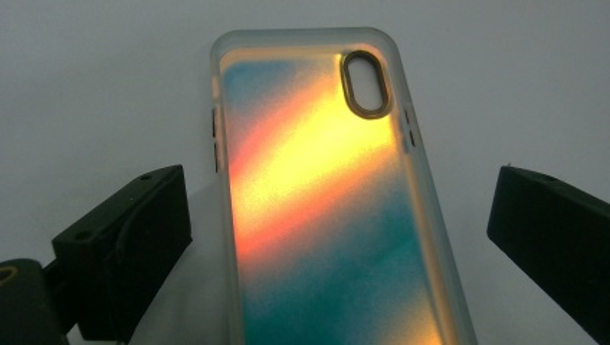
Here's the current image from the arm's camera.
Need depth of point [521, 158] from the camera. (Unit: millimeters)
133
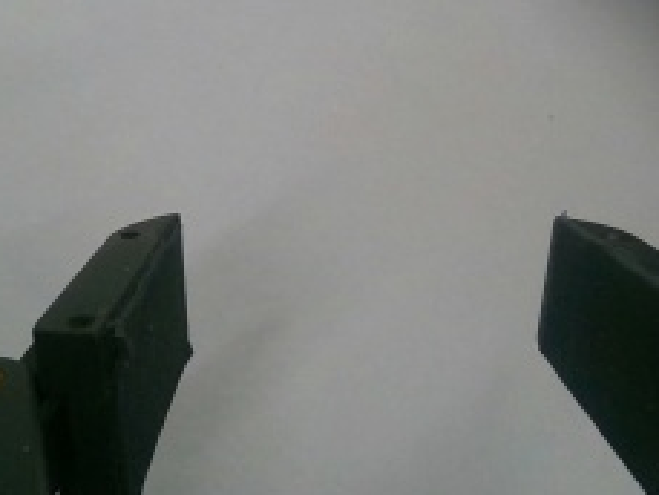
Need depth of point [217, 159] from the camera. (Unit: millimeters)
179
